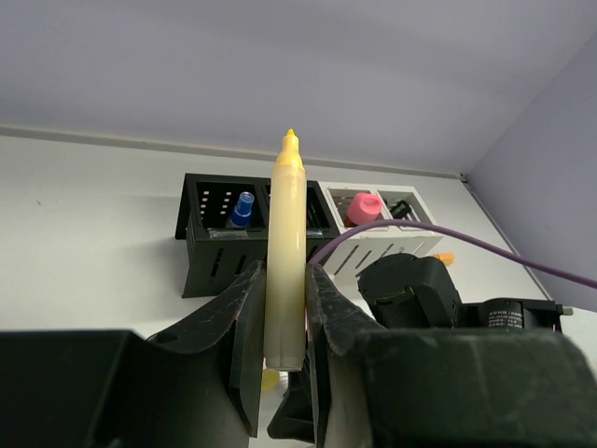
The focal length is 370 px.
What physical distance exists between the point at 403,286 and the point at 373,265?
0.05 m

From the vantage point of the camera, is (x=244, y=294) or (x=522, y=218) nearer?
(x=244, y=294)

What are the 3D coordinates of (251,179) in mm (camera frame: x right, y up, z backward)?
(-66, 66, -486)

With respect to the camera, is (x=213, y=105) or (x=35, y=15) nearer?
(x=35, y=15)

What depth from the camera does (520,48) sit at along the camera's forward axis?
0.73 meters

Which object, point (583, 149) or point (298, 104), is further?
point (583, 149)

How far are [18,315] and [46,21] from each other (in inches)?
15.52

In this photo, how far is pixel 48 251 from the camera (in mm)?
458

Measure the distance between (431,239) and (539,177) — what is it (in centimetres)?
47.7

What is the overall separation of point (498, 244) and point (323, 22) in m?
0.60

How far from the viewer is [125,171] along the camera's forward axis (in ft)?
1.94

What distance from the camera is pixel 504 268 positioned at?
777 millimetres

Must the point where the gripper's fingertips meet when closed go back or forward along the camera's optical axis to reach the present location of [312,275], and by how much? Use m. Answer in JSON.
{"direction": "back", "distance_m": 0.025}

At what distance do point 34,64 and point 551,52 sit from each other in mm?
955

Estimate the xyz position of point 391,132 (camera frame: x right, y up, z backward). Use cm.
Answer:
(20.3, 21.8, -82.1)

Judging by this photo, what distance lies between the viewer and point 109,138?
638 mm

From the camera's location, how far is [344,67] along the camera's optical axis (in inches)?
26.22

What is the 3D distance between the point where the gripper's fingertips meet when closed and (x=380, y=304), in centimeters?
16.1

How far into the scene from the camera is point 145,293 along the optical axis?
468 millimetres

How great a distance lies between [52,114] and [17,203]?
0.19 meters

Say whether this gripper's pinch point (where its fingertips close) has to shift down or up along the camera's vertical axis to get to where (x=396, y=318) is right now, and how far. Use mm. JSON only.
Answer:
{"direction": "down", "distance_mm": 55}

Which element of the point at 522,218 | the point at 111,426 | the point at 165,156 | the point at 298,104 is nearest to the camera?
the point at 111,426

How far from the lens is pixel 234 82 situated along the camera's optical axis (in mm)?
635

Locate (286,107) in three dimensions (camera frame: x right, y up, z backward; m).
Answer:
(-0.028, 0.233, -0.702)

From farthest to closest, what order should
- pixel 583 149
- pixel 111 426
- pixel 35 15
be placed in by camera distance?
pixel 583 149
pixel 35 15
pixel 111 426

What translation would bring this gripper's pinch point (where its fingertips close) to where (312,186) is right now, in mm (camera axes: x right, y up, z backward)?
(23, 77, -374)

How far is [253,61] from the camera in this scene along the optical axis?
0.61 m
